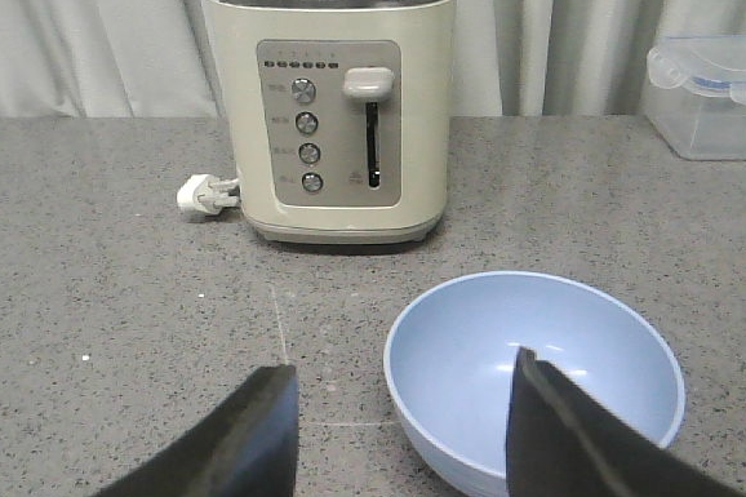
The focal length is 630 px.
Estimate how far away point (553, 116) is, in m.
0.665
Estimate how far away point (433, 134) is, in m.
0.407
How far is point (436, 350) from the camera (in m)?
0.338
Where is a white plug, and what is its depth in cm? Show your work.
Position in the image: (204, 194)
Edges: (208, 174), (208, 213)
Size in the image = 213 − 174 = 39 px
Physical size ≈ 3.0 cm
Distance from the camera = focal length × physical size ÷ size in the image = 630 × 3.0 ÷ 39 = 48.5 cm
